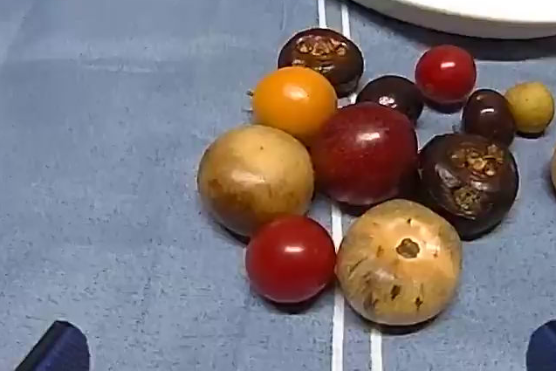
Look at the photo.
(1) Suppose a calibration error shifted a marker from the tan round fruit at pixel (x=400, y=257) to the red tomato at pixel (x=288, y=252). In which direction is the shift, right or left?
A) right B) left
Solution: B
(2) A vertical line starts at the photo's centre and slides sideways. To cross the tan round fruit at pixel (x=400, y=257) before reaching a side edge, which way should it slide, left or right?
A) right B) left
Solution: A
